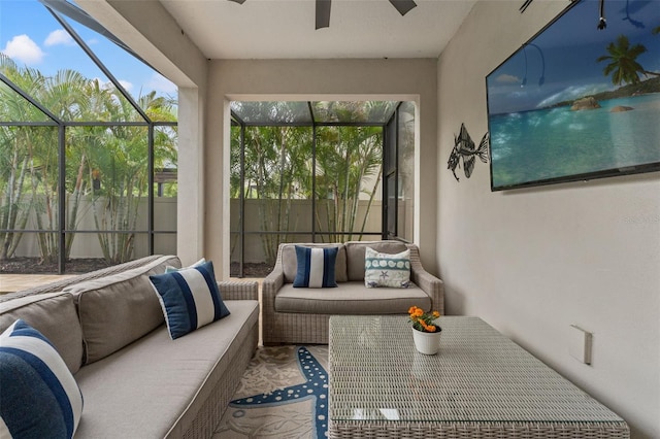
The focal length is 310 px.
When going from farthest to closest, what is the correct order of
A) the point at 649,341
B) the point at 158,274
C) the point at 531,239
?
the point at 158,274
the point at 531,239
the point at 649,341

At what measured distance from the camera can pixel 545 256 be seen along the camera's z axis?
5.25 feet

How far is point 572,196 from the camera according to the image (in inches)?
55.4

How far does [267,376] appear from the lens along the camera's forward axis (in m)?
2.19

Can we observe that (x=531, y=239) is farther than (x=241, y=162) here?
No

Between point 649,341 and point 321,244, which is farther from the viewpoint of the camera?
point 321,244

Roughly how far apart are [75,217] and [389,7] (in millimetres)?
5058

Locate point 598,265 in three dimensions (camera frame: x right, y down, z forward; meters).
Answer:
(1.11, 0.19, 1.27)

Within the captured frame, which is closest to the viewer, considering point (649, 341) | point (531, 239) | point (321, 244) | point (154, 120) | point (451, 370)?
point (649, 341)

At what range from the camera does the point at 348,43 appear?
122 inches

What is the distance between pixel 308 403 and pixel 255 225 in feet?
11.8

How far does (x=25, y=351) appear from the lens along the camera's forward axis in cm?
99

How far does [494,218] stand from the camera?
2127mm

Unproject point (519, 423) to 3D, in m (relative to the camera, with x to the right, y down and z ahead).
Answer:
(0.63, 0.68, 1.02)

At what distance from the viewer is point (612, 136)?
1.13m

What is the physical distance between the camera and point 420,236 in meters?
3.45

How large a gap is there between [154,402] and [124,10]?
2.45m

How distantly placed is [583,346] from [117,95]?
5.54 metres

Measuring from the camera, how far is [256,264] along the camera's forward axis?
17.0 ft

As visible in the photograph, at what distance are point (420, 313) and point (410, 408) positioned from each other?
22.3 inches

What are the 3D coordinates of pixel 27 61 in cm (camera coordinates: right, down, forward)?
(-359, -188, 363)

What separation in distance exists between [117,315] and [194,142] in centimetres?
214

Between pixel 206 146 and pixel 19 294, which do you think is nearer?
pixel 19 294
